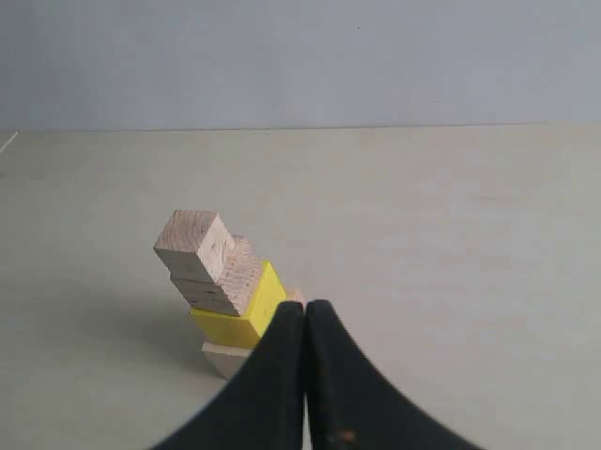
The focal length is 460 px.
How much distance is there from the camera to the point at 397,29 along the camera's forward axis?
58.7 cm

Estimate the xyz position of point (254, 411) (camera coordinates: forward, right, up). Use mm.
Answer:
(70, -7, -31)

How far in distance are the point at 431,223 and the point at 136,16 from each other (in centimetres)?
50.8

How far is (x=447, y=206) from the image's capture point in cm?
58.6

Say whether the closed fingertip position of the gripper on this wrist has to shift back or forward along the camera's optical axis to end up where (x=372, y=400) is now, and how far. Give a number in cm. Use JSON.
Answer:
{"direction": "back", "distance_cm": 4.7}

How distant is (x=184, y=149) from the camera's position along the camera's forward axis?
80.2 centimetres

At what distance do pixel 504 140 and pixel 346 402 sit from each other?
640 mm

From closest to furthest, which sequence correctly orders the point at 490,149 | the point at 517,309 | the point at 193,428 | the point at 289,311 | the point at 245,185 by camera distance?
the point at 193,428
the point at 289,311
the point at 517,309
the point at 490,149
the point at 245,185

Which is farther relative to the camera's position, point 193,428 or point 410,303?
point 410,303

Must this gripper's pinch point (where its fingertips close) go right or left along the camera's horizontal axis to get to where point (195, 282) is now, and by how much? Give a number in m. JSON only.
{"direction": "left", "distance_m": 0.082}

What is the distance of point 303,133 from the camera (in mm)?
753

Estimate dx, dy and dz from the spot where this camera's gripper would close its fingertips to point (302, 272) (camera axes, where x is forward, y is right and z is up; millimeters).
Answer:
(453, 3, -48)

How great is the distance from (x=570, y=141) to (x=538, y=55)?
0.124 metres

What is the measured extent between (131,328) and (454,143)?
0.497 m

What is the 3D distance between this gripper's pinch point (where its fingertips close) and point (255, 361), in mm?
36

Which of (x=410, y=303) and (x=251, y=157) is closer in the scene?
(x=410, y=303)

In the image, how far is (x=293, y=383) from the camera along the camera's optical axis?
8.0 centimetres

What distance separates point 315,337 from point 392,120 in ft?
2.110

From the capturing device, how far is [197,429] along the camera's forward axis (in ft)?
0.211

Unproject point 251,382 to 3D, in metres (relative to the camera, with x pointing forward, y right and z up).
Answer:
(0.079, -0.008, -0.030)

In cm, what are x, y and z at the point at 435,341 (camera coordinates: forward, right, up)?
(47.7, 13.9, -13.9)

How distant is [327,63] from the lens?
2.143 ft

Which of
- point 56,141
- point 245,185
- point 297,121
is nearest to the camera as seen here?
point 245,185

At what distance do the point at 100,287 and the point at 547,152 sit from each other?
62.2 cm

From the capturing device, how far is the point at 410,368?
46.5cm

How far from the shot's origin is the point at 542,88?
1.965 feet

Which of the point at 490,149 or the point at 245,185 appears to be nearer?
the point at 490,149
